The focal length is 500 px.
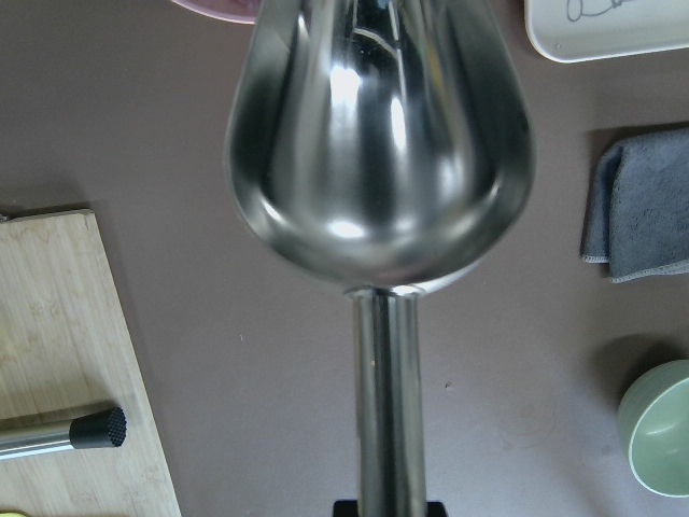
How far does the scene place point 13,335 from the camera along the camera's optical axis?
1.306 feet

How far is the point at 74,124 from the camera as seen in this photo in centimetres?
37.0

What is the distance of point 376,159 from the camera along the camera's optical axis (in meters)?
0.105

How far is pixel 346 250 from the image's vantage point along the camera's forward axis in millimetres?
109

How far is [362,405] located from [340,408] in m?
0.373

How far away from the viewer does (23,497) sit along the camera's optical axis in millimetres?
445

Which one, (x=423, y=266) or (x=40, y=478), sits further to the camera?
(x=40, y=478)

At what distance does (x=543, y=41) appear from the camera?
374 millimetres

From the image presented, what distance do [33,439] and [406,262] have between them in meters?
0.424

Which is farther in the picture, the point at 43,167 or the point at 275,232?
the point at 43,167

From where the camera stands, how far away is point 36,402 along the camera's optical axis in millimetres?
417

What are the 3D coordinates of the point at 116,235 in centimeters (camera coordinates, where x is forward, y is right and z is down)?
(39.7, -18.3, -1.7)

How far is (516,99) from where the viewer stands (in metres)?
0.121

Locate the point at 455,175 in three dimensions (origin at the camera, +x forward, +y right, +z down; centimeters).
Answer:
(10.9, 2.4, -1.8)

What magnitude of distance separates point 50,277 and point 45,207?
0.179 feet

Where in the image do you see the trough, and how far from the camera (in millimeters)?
[377, 141], 105 millimeters

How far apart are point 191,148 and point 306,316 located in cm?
16.6

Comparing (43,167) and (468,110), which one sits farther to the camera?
(43,167)
